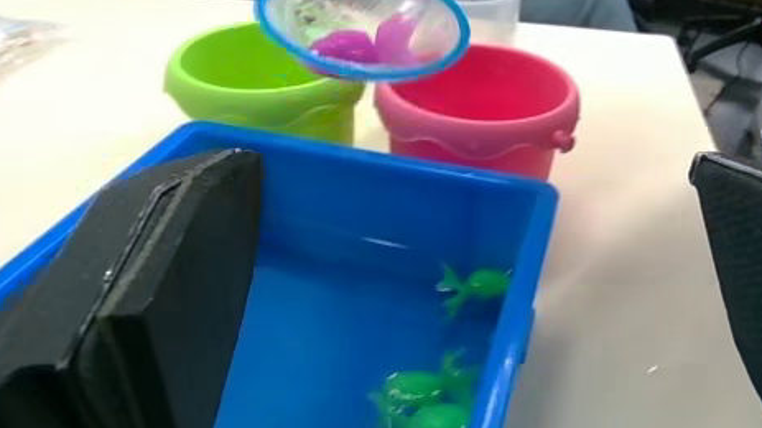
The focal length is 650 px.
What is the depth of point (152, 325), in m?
0.059
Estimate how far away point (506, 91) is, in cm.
38.3
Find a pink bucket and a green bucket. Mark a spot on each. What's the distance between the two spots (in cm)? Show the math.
Pink bucket: pixel (494, 97), depth: about 38.7 cm
Green bucket: pixel (231, 74), depth: about 38.5 cm
Gap across the image: about 15.8 cm
Depth gap = 38.7 - 38.5 = 0.2 cm
Total distance = sqrt(gap across the image^2 + depth gap^2) = sqrt(15.8^2 + 0.2^2) = 15.8 cm
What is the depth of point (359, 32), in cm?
32.6
